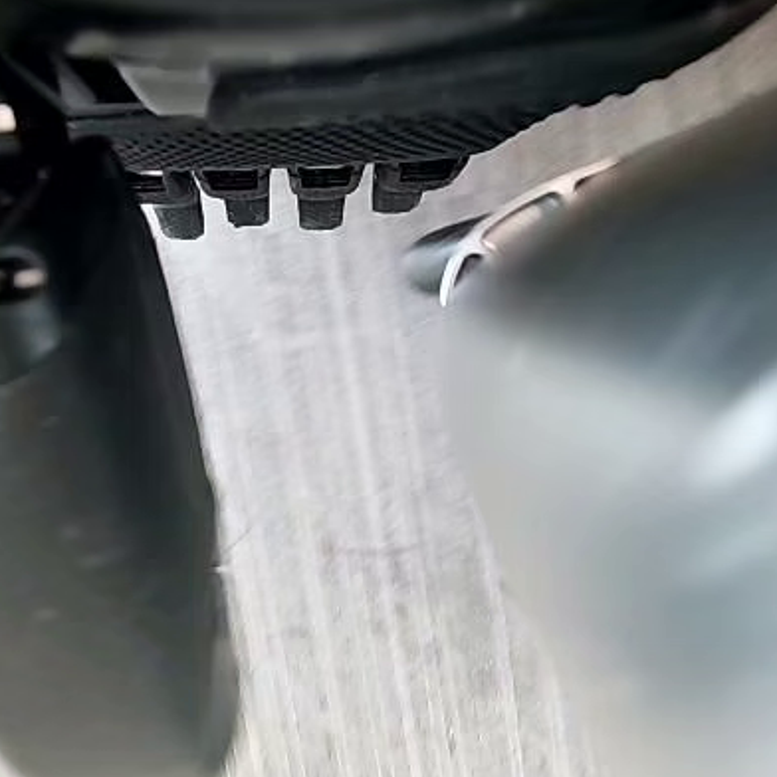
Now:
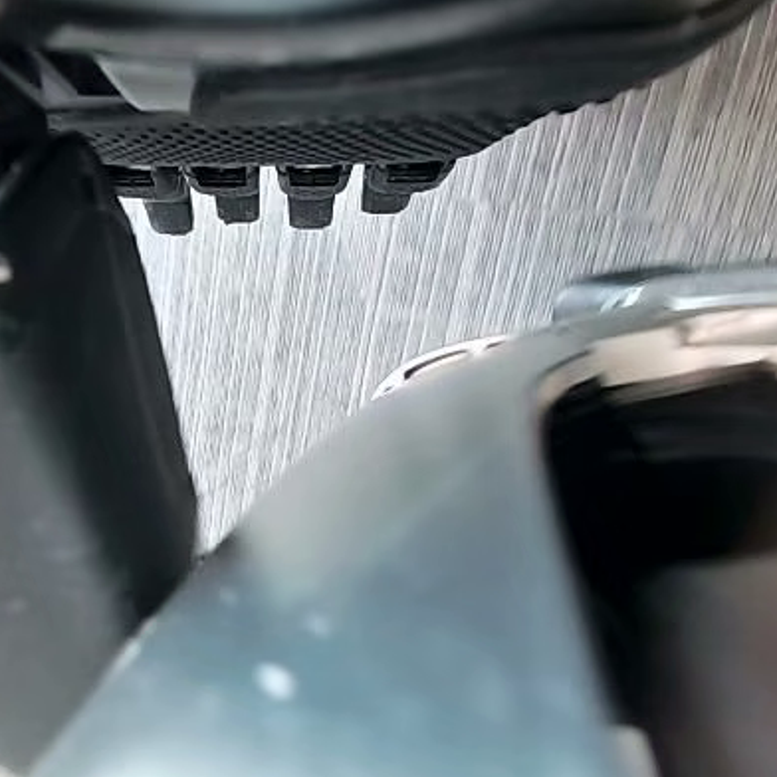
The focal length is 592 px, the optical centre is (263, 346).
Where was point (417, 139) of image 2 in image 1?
on the gripper
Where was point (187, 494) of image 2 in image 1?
on the gripper
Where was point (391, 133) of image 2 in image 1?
on the gripper
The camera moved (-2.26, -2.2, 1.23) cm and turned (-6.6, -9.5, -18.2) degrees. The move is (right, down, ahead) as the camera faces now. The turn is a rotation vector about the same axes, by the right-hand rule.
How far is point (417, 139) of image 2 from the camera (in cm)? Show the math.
In image 1: it moves with the camera, so can't triangulate
Depth ≈ 7.9 cm
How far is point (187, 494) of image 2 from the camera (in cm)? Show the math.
In image 1: it moves with the camera, so can't triangulate
Depth ≈ 7.5 cm
